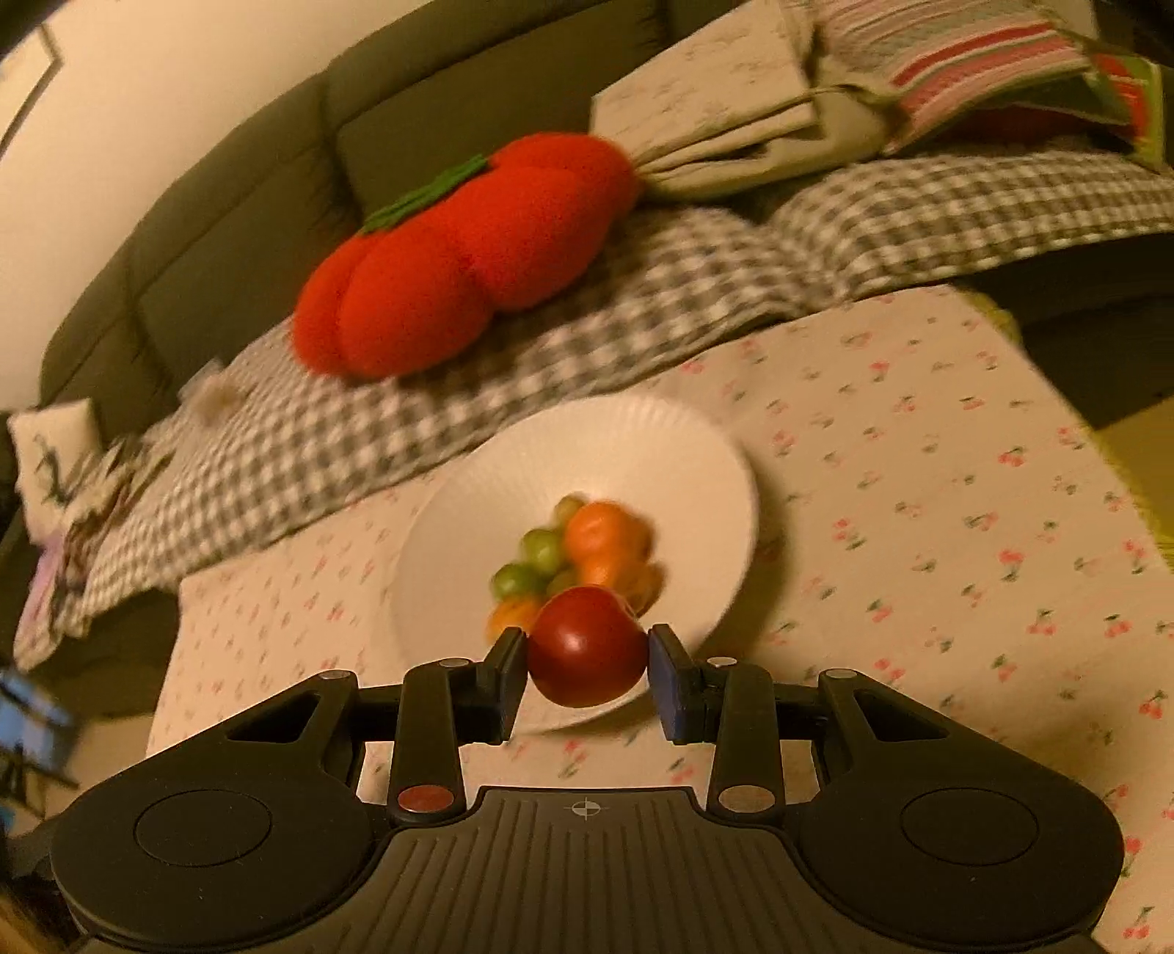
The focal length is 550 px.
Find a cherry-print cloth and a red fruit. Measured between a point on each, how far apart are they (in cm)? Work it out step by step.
Cherry-print cloth: at (952, 544), depth ≈ 22.9 cm
Red fruit: at (588, 647), depth ≈ 13.1 cm
Gap in the image plane ≈ 18.2 cm
Depth gap = 22.9 - 13.1 = 9.8 cm
Straight-line distance = √(gap in the image plane² + depth gap²) = √(18.2² + 9.8²) = 20.7 cm
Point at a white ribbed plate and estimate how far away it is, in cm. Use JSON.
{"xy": [642, 452], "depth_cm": 31.9}
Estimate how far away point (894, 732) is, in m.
0.07
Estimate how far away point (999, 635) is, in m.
0.19
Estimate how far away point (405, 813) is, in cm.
5.4
